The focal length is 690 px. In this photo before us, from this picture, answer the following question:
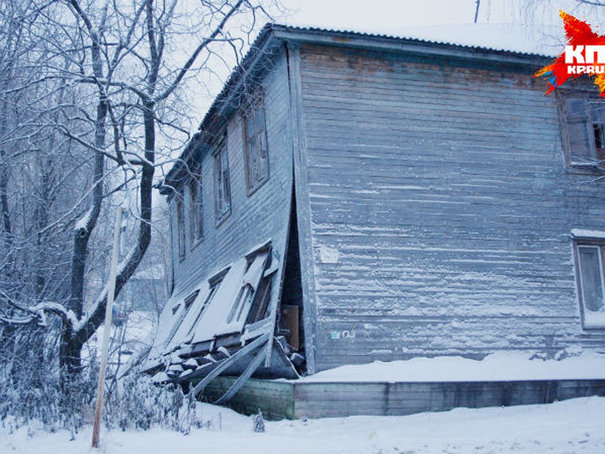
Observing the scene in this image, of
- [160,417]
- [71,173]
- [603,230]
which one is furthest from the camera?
[71,173]

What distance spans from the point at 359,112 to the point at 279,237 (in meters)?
2.78

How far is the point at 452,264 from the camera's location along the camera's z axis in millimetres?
12672

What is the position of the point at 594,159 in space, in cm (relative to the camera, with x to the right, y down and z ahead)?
(604, -140, 1427)

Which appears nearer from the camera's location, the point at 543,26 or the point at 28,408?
the point at 28,408

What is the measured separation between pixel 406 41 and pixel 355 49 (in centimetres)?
96

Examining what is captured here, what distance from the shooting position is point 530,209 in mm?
13477

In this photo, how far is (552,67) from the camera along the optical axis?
14.2m

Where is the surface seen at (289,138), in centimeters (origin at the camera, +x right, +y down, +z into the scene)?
(-23, -159, 1246)

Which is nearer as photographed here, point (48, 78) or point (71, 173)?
point (48, 78)

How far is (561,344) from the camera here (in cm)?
1296

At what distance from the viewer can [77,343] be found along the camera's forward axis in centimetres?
1366

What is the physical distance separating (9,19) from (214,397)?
8.79 metres

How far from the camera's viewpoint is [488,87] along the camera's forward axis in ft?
45.4

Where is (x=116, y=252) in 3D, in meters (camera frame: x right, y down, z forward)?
(-2.29, 0.32, 8.47)

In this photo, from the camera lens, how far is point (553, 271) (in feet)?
43.7

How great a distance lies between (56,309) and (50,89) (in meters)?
5.50

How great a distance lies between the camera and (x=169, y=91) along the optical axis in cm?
1384

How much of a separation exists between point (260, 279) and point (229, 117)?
5282mm

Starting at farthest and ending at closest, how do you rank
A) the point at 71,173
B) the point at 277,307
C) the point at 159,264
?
1. the point at 159,264
2. the point at 71,173
3. the point at 277,307

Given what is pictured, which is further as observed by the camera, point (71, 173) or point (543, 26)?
point (71, 173)

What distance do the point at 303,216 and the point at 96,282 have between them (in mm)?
25085

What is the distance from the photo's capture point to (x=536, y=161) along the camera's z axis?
45.3ft
